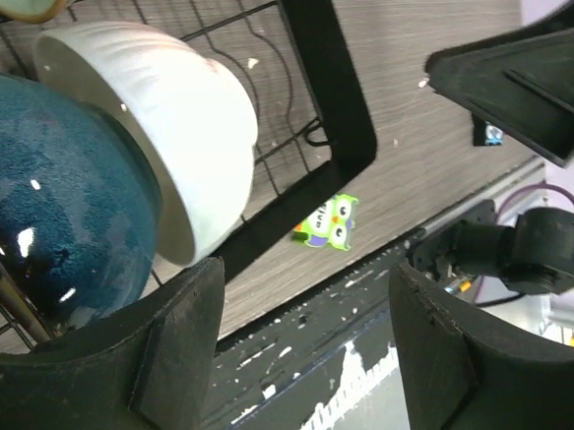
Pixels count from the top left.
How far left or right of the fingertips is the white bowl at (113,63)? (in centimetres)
left: 6 cm

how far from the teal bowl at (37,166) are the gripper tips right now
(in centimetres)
9 cm

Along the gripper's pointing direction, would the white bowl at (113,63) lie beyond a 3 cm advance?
yes

